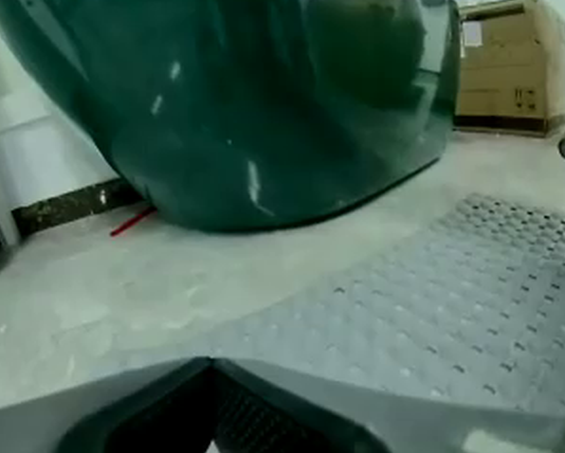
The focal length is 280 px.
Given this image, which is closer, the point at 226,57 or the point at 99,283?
the point at 226,57

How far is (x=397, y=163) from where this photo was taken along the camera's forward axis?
56.7cm

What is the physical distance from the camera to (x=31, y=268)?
1.433 feet

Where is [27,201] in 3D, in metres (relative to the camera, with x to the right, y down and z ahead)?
(-0.744, -0.070, 0.630)

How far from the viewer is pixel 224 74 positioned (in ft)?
1.049

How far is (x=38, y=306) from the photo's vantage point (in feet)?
1.038

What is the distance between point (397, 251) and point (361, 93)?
9.14 inches

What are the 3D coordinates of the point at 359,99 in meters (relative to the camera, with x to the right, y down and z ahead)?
(0.120, -0.187, 0.417)

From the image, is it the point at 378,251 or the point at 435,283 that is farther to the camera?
the point at 378,251

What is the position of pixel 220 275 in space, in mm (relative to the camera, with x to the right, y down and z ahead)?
(-80, 66, 370)

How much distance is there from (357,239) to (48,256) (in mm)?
618

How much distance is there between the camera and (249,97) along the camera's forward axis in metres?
0.344

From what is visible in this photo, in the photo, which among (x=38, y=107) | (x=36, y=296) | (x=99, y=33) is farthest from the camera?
(x=38, y=107)

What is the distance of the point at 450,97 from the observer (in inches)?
26.52

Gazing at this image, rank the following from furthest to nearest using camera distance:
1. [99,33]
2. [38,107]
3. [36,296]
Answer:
[38,107] → [36,296] → [99,33]

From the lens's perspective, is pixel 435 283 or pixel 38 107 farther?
pixel 38 107

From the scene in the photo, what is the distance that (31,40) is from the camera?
25.4 cm

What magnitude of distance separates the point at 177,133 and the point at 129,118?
7.6 centimetres

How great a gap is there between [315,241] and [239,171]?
152mm

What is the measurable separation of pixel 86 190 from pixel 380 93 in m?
0.803

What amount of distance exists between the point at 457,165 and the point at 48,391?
0.909 m

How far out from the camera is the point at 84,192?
0.721m

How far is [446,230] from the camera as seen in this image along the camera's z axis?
1.343ft
